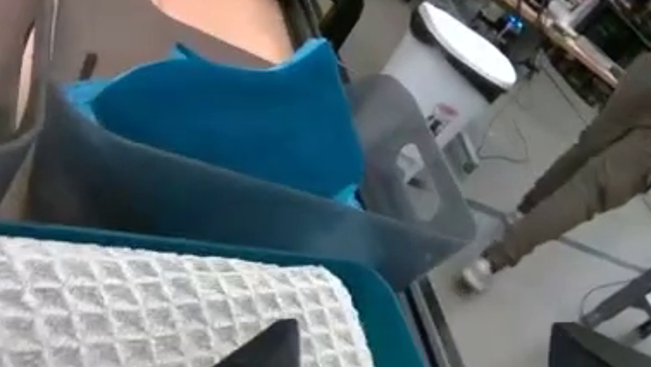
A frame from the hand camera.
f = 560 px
Across and up/down, how far is the white cloth at 54,359 from where the TCP is pointing?
[A] 7.7 centimetres to the left, 0.4 centimetres down [B] 7.7 centimetres to the right, 0.4 centimetres down
-> A
